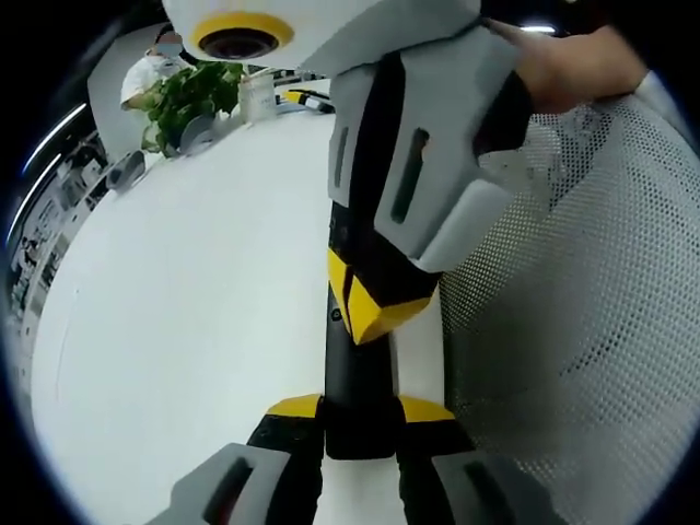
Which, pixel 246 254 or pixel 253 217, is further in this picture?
pixel 253 217

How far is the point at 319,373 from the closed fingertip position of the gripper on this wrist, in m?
0.025

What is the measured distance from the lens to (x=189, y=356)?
13.3 cm

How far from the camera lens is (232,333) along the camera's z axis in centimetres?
14.5

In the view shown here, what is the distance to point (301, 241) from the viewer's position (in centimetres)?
19.3

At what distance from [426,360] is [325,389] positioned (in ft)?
0.208

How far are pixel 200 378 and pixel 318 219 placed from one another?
0.555 feet

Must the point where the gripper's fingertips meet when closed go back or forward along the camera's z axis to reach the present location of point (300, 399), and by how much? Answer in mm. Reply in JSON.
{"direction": "back", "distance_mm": 32}

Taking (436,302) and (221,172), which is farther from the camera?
(221,172)

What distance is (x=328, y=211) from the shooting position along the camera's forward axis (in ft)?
0.700

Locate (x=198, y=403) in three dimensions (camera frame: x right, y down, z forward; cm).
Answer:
(-11.4, 8.5, 11.4)

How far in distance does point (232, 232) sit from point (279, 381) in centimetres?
15.6

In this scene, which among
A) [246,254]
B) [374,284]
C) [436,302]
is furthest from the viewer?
[246,254]

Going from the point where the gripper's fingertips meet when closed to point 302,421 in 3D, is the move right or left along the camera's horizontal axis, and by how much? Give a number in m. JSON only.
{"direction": "left", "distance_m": 0.020}

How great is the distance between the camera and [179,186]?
0.284 metres

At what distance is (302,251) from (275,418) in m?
0.138

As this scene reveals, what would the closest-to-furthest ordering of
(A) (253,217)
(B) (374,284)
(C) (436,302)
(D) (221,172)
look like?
(B) (374,284)
(C) (436,302)
(A) (253,217)
(D) (221,172)

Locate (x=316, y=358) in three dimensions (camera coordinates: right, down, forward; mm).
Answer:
(-28, 48, 137)

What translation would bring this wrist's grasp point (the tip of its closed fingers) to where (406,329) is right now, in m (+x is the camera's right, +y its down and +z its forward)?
(0.031, -0.018, 0.022)

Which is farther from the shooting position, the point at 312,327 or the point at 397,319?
the point at 312,327

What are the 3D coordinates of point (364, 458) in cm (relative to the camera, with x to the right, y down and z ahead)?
(0.1, 8.7, 8.8)

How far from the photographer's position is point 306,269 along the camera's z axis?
0.175 meters

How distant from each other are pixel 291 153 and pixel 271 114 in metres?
0.282

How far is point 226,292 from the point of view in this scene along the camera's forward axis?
164mm

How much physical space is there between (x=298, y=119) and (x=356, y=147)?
480 mm

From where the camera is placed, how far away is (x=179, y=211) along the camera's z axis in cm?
23.7

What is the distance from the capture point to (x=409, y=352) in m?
0.138
